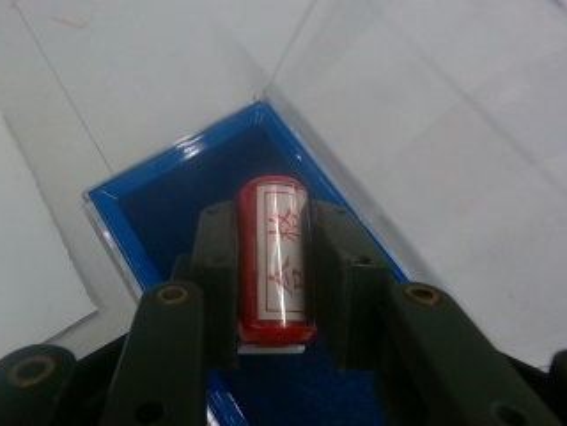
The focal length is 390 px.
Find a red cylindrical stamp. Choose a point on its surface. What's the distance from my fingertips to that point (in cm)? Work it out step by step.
Where the fingertips would meet: at (268, 242), depth ~ 11.2 cm
Red cylindrical stamp: at (271, 199), depth ~ 9.7 cm
Forward = object depth - fingertip depth = 9.7 - 11.2 = -1.5 cm
Right of the fingertips ~ 0.0 cm
Down from the fingertips ~ -1.2 cm
Total distance = sqrt(forward**2 + right**2 + down**2) = sqrt((-1.5)**2 + 0.0**2 + (-1.2)**2) = 1.9 cm
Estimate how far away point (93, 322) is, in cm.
14.4
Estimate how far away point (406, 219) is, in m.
0.165
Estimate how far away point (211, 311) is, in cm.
7.7
